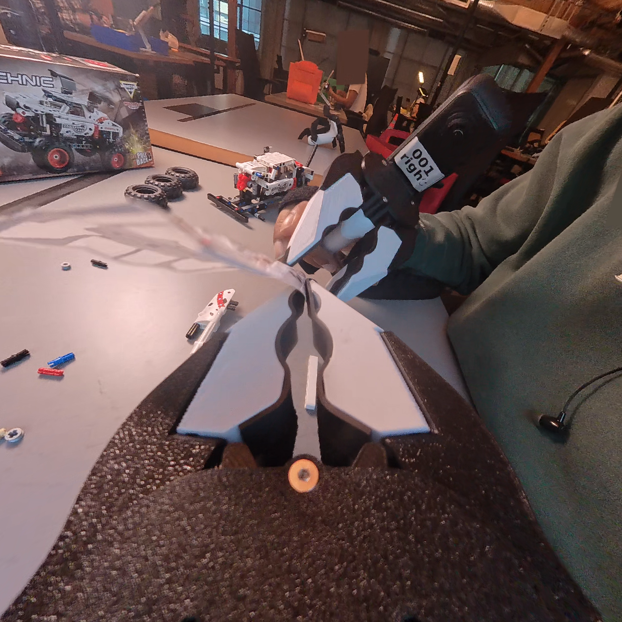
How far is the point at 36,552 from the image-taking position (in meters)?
0.134

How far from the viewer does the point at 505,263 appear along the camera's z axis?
1.006ft

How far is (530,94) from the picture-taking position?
2.908 feet

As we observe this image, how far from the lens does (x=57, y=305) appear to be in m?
0.244

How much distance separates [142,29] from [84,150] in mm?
3319

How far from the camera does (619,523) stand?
0.156 m

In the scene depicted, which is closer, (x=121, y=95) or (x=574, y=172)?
(x=574, y=172)

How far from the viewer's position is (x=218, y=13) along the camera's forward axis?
3.824 metres

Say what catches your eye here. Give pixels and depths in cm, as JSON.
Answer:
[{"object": "desk", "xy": [100, 319], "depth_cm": 24.4}]

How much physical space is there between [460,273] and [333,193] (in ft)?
0.921

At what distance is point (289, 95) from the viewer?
2586 millimetres

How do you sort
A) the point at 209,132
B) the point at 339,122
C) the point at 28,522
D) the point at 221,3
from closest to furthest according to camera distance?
the point at 28,522 < the point at 209,132 < the point at 339,122 < the point at 221,3

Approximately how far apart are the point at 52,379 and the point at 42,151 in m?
0.397

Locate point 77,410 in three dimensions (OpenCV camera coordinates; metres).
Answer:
(-0.166, 0.071, 0.185)

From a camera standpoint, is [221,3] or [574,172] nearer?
[574,172]

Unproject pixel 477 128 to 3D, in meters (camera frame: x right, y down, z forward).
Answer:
(0.112, -0.123, 0.176)

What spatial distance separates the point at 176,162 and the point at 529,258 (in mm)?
667

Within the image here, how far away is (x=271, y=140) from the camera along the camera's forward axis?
80.2 centimetres
